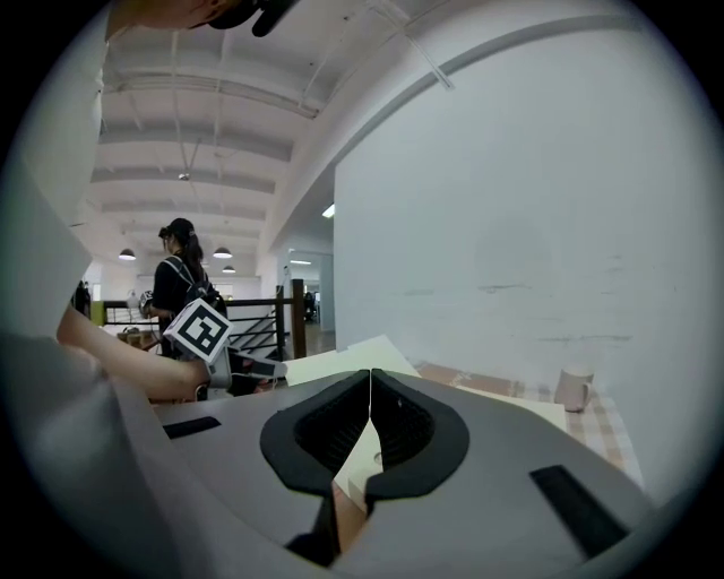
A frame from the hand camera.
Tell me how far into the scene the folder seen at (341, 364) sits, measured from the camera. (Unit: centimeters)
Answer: ~38.9 cm
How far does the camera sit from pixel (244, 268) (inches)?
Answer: ~199.1 in
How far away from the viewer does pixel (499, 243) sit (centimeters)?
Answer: ~44.2 cm
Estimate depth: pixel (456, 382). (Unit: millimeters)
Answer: ~451 mm
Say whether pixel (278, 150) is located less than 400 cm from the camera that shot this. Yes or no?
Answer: yes
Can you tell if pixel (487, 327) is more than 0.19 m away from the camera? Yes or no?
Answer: yes
